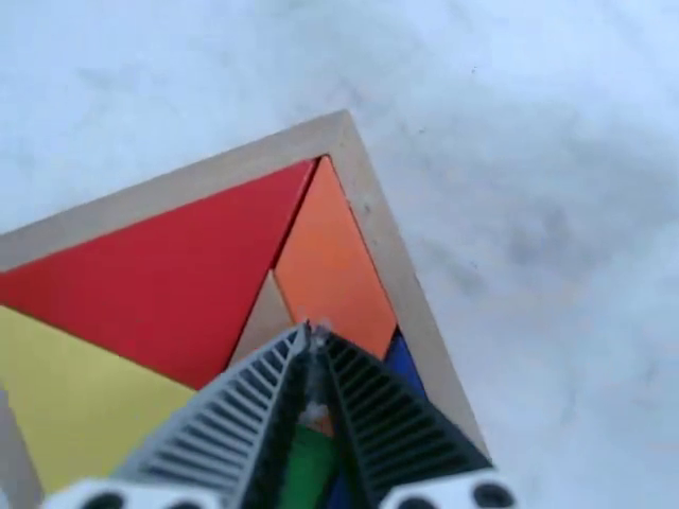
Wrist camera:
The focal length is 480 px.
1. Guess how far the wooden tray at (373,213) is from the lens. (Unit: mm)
Its depth is about 122 millimetres.
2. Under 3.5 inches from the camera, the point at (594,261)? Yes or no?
No
